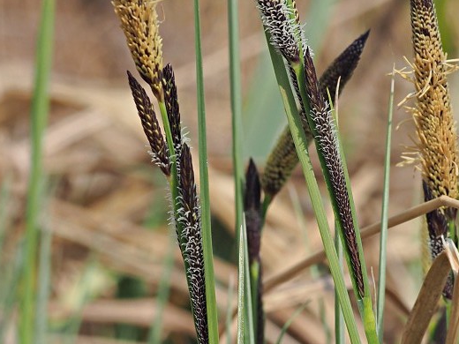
The length of the dark brown spike at [332, 168] is about 3.4 cm.
